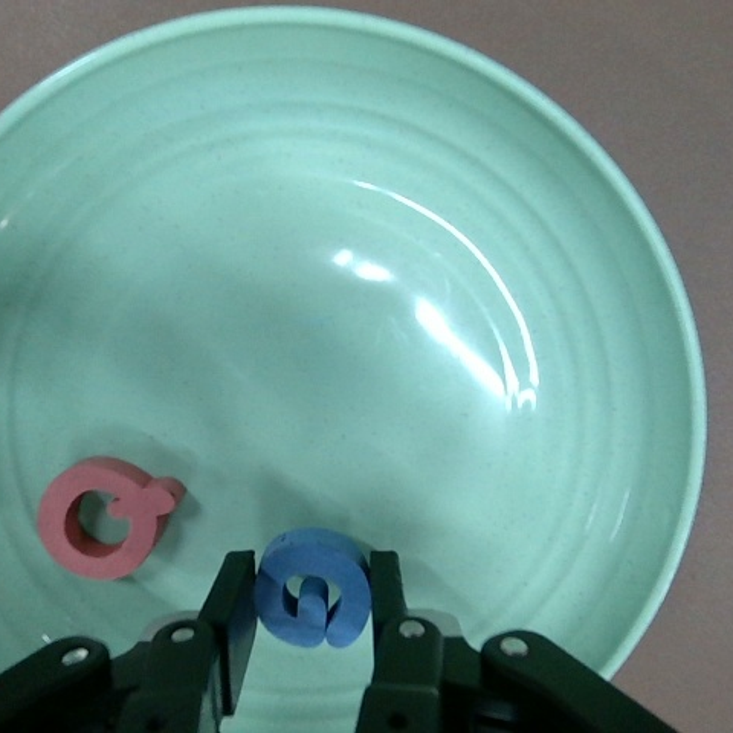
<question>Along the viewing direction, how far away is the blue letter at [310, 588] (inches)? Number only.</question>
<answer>5.7</answer>
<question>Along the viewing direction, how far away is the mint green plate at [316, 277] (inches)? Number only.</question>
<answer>6.1</answer>
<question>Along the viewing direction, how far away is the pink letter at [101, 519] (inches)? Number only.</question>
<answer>6.4</answer>
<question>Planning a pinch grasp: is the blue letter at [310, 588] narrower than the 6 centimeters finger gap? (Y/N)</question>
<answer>Y</answer>
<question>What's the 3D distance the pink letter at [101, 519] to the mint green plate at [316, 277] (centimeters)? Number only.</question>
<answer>8.9</answer>
